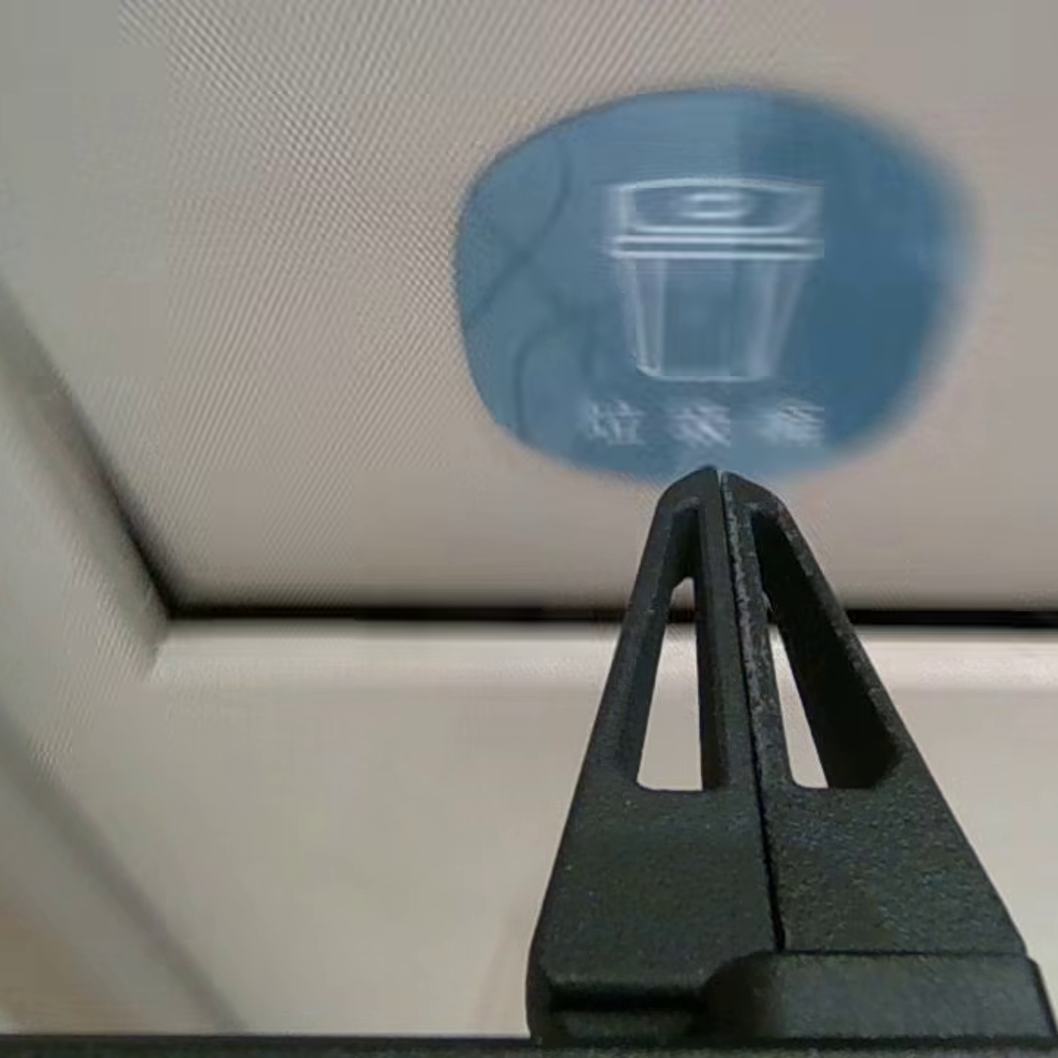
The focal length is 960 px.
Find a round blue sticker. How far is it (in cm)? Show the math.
Location: (711, 259)
Opposite edges: (458, 291), (965, 276)
Size in pixels = sqrt((965 - 458)**2 + (291 - 276)**2) = 507 px
Actual size ~ 10.1 cm
Distance from the camera = focal length * actual size / size in pixels = 960 * 10.1 / 507 = 19.1 cm
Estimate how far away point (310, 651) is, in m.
0.257
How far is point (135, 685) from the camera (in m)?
0.260
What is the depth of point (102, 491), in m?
0.228
